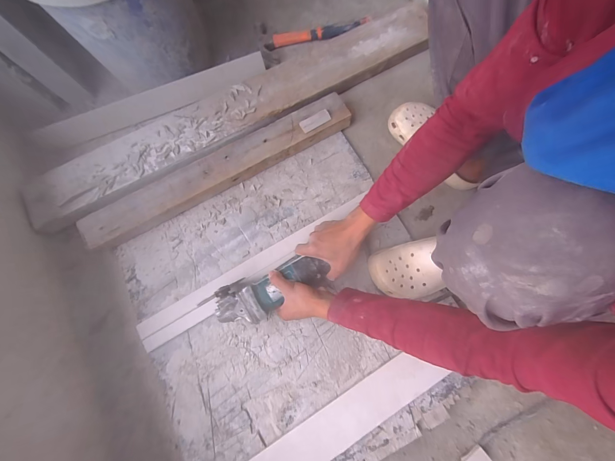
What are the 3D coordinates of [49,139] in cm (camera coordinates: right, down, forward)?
(-62.5, -22.0, 63.4)

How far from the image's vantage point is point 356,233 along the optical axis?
45.3 centimetres

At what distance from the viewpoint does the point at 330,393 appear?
0.502 meters

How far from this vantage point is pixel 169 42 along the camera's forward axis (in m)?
0.569

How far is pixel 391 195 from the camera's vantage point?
419mm

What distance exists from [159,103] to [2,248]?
447 mm

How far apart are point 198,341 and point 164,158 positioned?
410 millimetres

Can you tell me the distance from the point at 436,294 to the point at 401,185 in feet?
0.854

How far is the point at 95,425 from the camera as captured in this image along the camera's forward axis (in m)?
0.471

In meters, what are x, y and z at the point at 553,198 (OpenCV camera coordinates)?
(0.148, -0.019, 0.158)

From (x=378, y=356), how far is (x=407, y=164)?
0.369 metres

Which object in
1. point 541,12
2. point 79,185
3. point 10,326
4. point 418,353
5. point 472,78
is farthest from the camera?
point 79,185

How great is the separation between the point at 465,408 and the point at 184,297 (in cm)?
59.5

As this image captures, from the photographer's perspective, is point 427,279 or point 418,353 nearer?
point 418,353

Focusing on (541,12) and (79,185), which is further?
(79,185)

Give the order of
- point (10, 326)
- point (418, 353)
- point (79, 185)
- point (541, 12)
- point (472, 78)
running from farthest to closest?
1. point (79, 185)
2. point (10, 326)
3. point (418, 353)
4. point (472, 78)
5. point (541, 12)

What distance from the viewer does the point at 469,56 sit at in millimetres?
367

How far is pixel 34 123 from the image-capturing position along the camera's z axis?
2.038ft

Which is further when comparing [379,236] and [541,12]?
[379,236]

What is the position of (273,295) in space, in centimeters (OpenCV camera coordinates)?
(-6.2, 11.9, 47.8)

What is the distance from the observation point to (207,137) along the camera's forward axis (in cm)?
59.9

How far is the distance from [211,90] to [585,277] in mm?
790

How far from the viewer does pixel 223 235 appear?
0.598m
